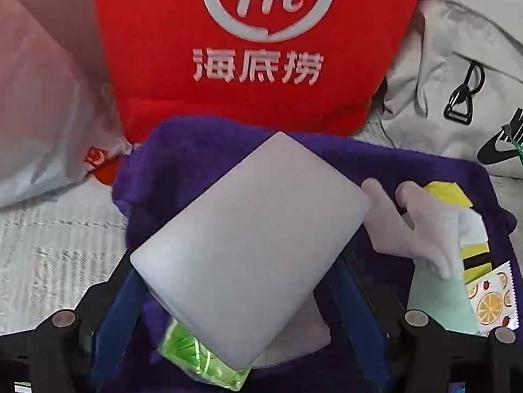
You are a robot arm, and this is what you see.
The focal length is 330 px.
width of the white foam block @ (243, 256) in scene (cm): 4.8
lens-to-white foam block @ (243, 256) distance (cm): 10.0
